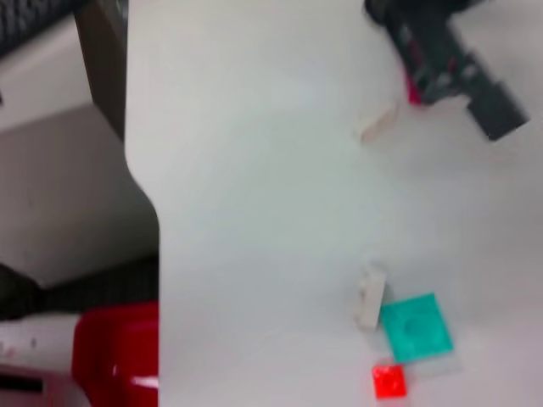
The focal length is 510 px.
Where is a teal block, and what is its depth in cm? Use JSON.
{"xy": [416, 328], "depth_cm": 28.1}
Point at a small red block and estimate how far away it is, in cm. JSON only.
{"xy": [389, 381], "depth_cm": 27.5}
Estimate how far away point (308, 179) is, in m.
0.335
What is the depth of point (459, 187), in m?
0.321
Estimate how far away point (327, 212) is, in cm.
32.4
